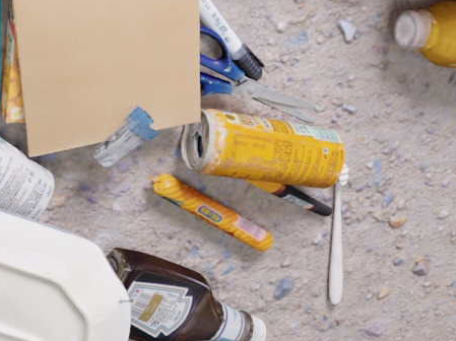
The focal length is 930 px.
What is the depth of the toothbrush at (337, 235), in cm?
95.7
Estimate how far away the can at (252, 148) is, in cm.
84.7
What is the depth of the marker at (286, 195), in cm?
90.6
